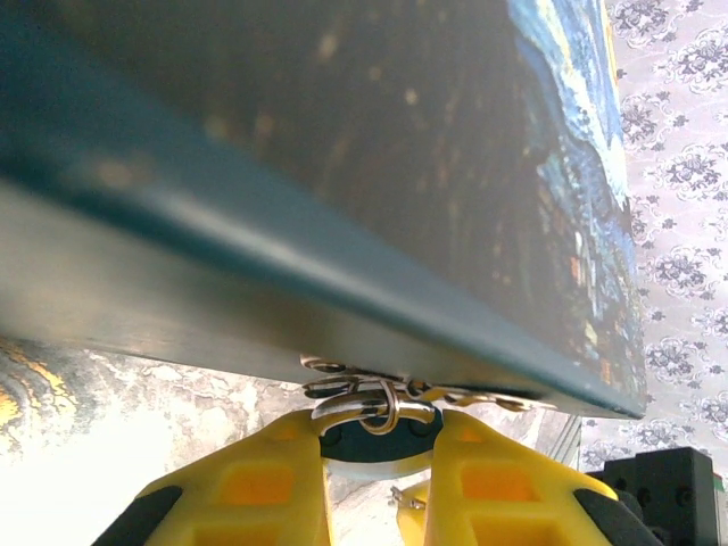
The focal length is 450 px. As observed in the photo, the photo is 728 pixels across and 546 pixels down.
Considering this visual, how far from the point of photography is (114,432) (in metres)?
0.11

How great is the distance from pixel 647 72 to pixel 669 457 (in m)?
0.50

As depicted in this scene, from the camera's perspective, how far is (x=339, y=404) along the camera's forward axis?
83 millimetres

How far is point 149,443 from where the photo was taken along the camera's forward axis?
12.0cm

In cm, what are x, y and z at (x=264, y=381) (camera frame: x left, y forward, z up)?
(3.5, 15.0, -3.6)

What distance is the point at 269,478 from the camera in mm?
66

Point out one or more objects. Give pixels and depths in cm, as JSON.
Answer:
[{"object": "small teal padlock", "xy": [366, 441], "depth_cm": 8.0}, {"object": "blue painted box", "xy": [341, 171], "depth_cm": 4.6}]

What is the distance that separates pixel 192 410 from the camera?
0.424ft

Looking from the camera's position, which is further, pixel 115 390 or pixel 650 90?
pixel 650 90

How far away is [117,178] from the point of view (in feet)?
0.11

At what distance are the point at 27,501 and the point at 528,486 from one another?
0.11 metres

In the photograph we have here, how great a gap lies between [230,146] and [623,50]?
24.28 inches

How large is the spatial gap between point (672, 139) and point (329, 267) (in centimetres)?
60.1

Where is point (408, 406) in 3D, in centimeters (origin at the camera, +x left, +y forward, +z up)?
(-0.8, 8.6, -2.5)

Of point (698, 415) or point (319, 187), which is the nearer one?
point (319, 187)

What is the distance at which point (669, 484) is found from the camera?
0.15m

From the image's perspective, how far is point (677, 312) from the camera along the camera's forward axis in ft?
1.79
